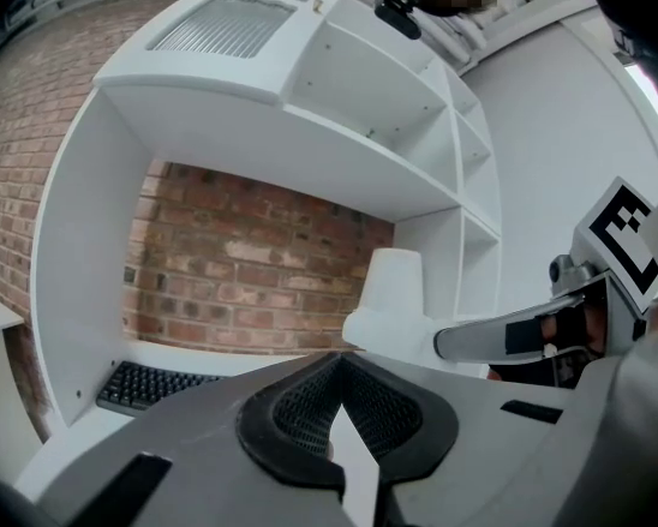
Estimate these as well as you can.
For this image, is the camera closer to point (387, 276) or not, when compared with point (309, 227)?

yes

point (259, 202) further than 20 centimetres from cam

yes

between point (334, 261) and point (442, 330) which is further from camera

point (334, 261)

